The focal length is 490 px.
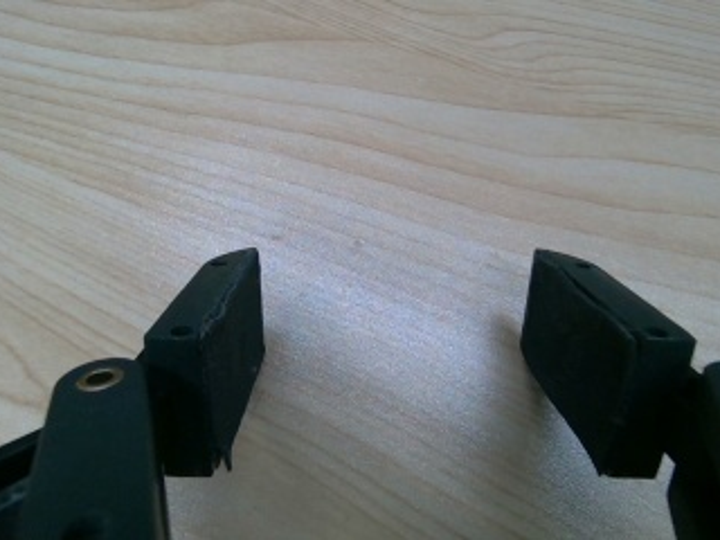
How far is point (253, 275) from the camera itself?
0.284 ft

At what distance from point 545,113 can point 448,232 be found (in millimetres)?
53

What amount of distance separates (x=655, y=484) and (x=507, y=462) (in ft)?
0.092

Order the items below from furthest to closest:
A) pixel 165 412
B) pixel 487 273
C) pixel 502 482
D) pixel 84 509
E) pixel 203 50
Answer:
pixel 203 50
pixel 487 273
pixel 502 482
pixel 165 412
pixel 84 509

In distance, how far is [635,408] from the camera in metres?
0.066

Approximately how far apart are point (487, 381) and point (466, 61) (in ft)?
0.334

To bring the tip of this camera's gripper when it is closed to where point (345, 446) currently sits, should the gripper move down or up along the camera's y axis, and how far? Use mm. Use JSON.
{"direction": "down", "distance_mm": 28}

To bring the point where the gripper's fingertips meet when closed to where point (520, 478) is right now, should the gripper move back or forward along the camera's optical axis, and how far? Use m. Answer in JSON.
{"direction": "back", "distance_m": 0.018}

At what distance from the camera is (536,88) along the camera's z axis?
147mm

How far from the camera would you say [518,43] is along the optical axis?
0.158m

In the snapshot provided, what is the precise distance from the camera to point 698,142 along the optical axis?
0.137 metres

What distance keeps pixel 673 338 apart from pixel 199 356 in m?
0.062

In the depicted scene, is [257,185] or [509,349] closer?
[509,349]

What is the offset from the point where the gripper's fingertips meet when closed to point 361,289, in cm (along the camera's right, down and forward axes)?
(-0.7, -0.2, 0.1)

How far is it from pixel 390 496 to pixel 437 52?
13.0 cm

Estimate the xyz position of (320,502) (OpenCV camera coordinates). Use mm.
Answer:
(-7, 44, 92)

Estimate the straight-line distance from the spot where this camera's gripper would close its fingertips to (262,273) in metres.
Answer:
0.031

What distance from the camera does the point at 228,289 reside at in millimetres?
76

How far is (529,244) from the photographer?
12.0 centimetres

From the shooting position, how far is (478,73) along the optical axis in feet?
0.494

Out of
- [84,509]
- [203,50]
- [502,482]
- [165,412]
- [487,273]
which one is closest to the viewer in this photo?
[84,509]

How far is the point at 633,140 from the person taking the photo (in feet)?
0.450

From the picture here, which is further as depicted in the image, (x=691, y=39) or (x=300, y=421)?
(x=691, y=39)

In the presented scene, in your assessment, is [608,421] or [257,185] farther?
[257,185]

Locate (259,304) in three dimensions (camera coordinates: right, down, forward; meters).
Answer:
(-0.018, 0.006, 0.090)

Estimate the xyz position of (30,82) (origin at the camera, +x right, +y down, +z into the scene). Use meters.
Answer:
(-0.101, -0.058, 0.147)
